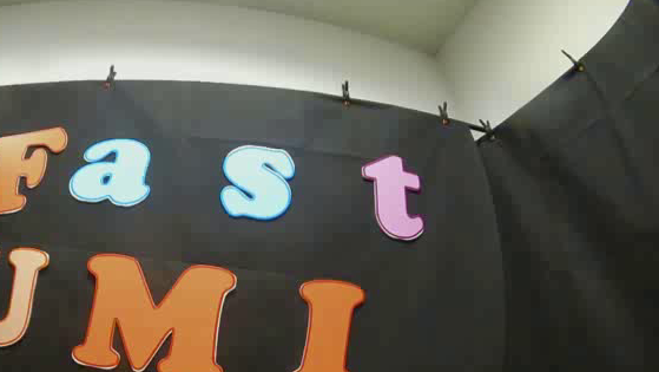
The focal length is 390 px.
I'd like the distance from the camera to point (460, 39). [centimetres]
268.9 centimetres
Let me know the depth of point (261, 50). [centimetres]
220.3 centimetres
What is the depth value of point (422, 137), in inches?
52.2 inches
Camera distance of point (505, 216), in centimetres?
124.0 centimetres
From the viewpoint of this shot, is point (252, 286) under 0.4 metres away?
no
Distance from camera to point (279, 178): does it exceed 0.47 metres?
yes
